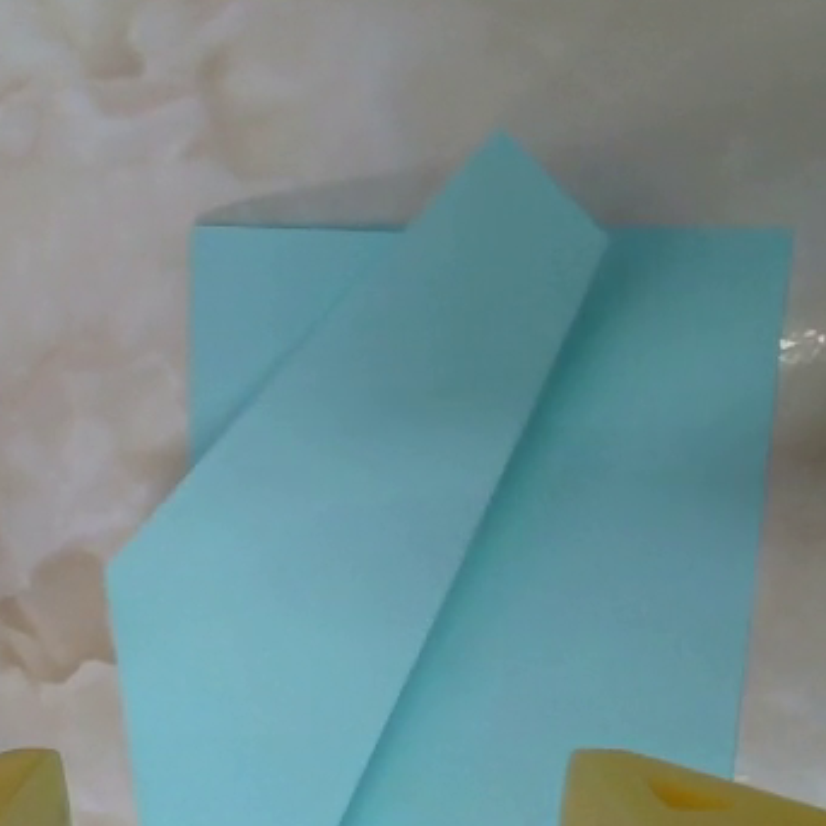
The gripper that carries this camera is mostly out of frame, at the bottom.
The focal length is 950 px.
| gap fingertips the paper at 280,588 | 3 inches |
